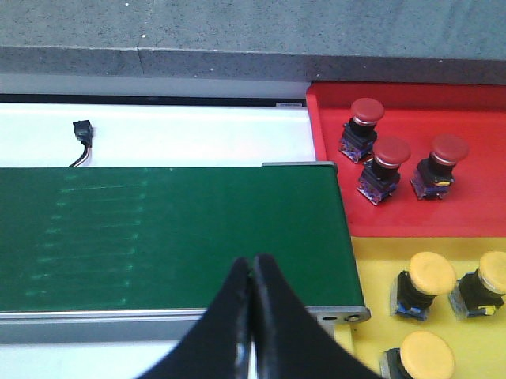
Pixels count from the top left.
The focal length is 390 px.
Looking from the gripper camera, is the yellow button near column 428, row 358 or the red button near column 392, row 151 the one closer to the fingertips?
yellow button
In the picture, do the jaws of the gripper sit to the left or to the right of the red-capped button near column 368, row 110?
left
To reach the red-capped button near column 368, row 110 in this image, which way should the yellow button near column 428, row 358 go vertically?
up
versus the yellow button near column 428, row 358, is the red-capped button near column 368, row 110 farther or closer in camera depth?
farther
